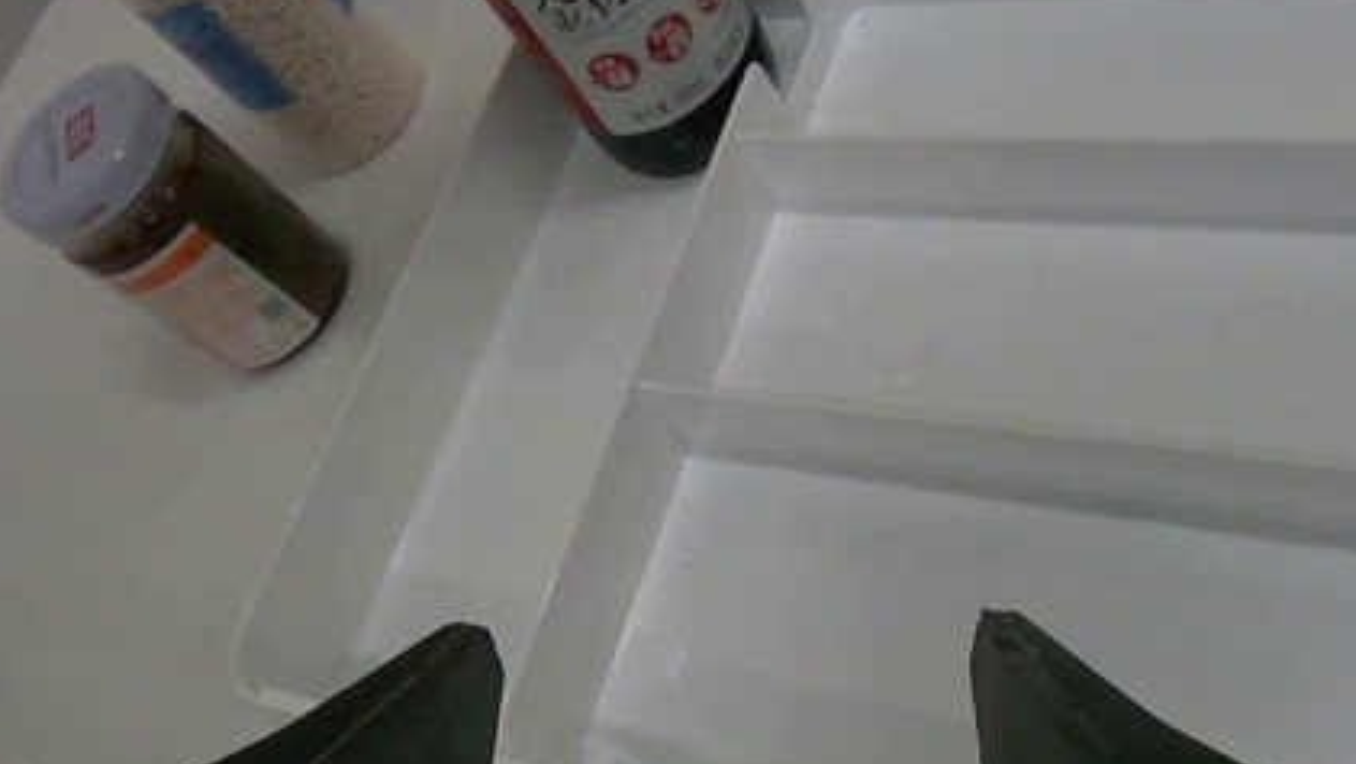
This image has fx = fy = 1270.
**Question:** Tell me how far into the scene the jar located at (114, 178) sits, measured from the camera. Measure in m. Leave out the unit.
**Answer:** 0.375

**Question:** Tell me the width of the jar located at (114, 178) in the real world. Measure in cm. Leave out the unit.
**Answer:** 5.7

